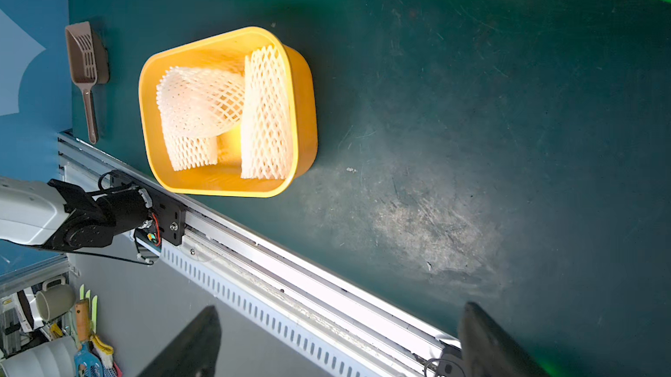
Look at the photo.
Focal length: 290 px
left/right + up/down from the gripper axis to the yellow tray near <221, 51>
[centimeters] Move 13.4 cm left and 4.3 cm up.
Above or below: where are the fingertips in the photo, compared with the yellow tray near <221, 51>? In the photo, the fingertips are below the yellow tray near <221, 51>.
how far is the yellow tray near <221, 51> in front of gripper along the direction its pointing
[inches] Roughly 11.6 in.
